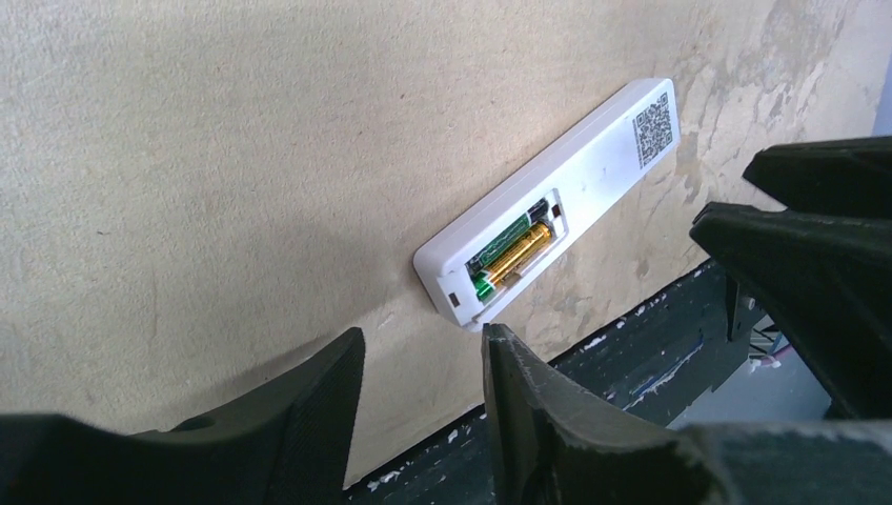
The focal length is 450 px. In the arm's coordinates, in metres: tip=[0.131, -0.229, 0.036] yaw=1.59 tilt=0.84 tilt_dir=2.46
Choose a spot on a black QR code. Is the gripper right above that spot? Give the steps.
Black QR code: pixel (651, 120)
Going straight down, the gripper lands at: (388, 307)
Gap right in the image ≈ 0.123 m
Gap up in the image ≈ 0.072 m
Image right, in the arm's axes = (cos(yaw), sin(yaw)) = (cos(1.59), sin(1.59)) = (-0.019, 1.000)
Image up, in the arm's axes = (-sin(yaw), cos(yaw)) = (-1.000, -0.019)
Move = gap right × image right + gap up × image up = 0.123 × (-0.019, 1.000) + 0.072 × (-1.000, -0.019) = (-0.074, 0.122) m
Target = tip + move = (0.131, -0.229) + (-0.074, 0.122) = (0.057, -0.107) m
Distance to move = √((-0.074)² + 0.122²) = 0.143 m
Lined up (within 0.02 m)? 0.143 ≥ 0.02, so no
